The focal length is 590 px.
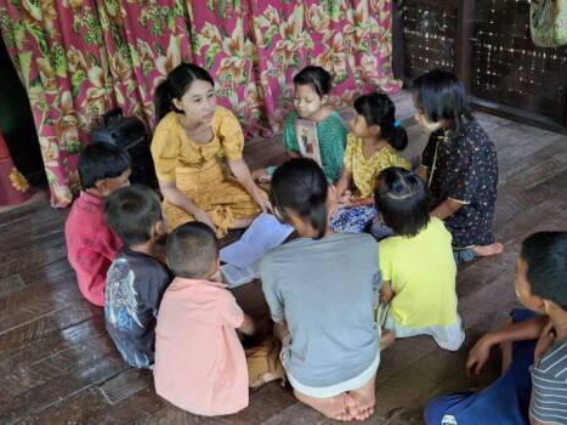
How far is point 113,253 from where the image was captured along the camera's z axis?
2125 mm

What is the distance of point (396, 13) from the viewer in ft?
12.9

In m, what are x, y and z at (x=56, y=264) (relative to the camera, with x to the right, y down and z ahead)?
(-0.95, 0.22, 2.59)

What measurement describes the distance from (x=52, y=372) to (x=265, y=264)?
36.7 inches

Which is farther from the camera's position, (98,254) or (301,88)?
(301,88)

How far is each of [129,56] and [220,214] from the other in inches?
42.4

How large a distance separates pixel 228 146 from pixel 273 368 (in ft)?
3.77

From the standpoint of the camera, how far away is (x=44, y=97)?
9.47ft

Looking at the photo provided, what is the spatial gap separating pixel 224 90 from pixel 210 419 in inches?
85.2

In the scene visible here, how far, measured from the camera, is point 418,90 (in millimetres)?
2031

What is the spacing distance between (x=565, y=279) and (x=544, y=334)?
28cm

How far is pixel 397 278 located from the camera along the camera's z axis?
5.70 feet

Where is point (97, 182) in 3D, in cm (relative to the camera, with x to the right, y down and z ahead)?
(-63, -10, 208)

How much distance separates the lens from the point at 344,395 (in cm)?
163

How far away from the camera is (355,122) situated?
2485 mm

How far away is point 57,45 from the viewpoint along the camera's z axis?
287 cm

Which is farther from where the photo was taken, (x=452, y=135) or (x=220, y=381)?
(x=452, y=135)

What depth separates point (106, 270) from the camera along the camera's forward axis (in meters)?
2.20

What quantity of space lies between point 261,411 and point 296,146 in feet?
4.87

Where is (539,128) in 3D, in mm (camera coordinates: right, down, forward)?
(1462, -483, 3270)

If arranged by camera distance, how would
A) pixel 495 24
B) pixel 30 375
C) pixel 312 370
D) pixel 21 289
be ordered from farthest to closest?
pixel 495 24, pixel 21 289, pixel 30 375, pixel 312 370

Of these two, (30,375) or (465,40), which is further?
(465,40)

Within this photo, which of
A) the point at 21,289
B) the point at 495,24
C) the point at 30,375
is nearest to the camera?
the point at 30,375
